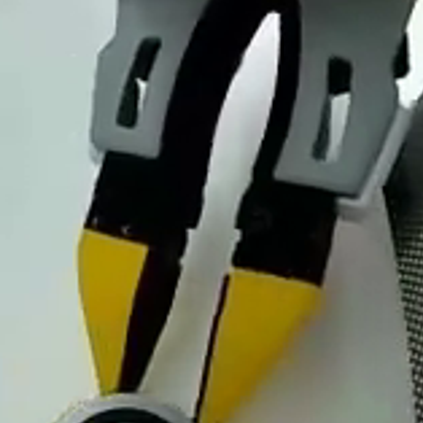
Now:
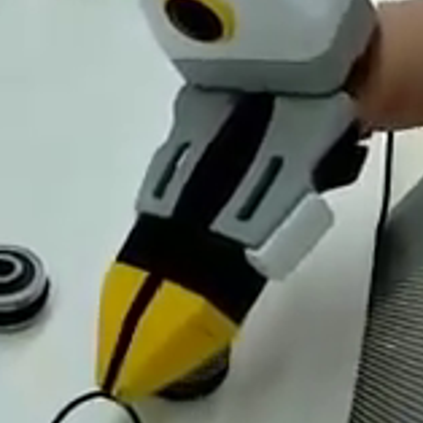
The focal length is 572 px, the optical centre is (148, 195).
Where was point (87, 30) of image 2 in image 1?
out of view
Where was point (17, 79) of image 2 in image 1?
out of view
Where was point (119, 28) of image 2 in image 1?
out of view
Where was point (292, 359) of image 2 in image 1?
out of view
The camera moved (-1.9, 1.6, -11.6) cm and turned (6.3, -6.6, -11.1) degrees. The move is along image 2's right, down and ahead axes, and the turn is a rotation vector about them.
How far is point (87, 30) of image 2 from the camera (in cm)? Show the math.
Same point in image 1: out of view, so can't triangulate
Depth ≈ 59.1 cm
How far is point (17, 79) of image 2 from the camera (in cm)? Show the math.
Same point in image 1: out of view, so can't triangulate
Depth ≈ 47.7 cm
